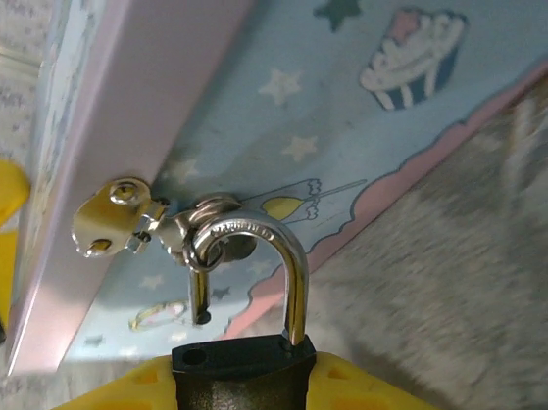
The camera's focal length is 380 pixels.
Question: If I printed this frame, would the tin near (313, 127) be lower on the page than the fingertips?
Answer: No.

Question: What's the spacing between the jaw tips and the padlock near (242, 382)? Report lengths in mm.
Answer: 17 mm.

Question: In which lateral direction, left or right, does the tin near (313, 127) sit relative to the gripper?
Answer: Right.

